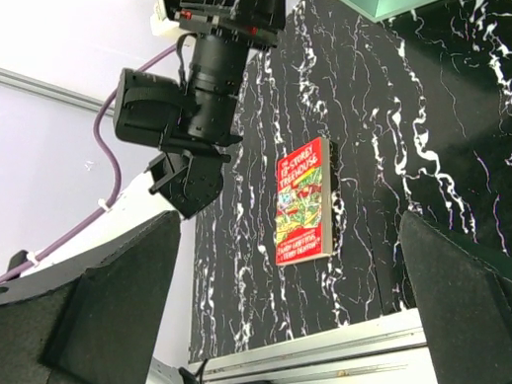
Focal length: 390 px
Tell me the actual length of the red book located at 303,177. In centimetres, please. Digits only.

19.8

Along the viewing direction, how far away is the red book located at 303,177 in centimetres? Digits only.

66.7

